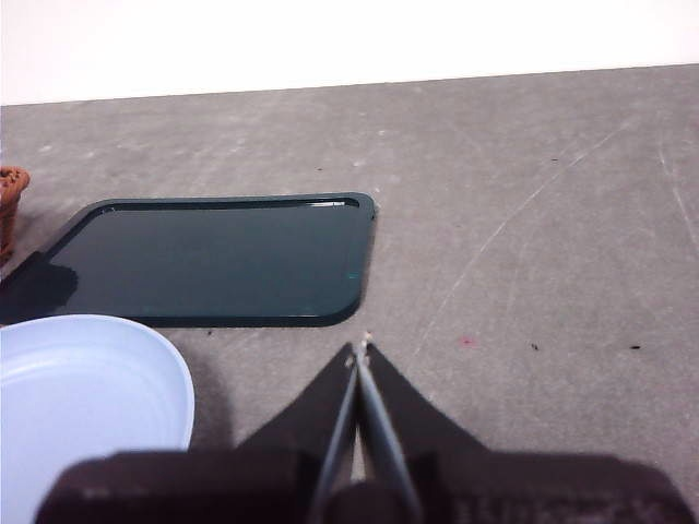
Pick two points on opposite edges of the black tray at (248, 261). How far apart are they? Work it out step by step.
Actual size ≈ 27.4 cm
Edge pixels: (22, 263), (365, 258)
Size in the image = √((365 - 22)² + (263 - 258)²) = 343 px
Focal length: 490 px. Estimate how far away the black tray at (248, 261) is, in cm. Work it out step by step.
Depth = focal length × actual size / size in the image = 490 × 27.4 / 343 = 39.1 cm
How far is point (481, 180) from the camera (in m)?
0.460
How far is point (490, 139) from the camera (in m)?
0.538
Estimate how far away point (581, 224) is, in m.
0.385
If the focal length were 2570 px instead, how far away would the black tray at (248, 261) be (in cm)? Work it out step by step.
Depth = focal length × actual size / size in the image = 2570 × 27.4 / 343 = 205.3 cm
